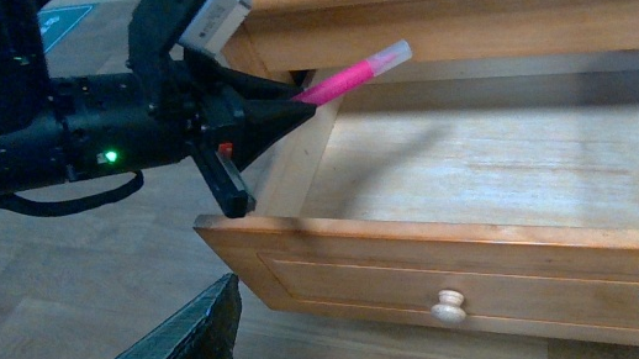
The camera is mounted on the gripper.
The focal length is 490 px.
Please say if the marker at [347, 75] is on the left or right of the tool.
left
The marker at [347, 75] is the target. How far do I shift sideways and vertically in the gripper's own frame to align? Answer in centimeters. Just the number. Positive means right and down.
[-4.1, 4.6]
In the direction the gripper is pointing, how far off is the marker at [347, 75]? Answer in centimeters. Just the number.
27.0
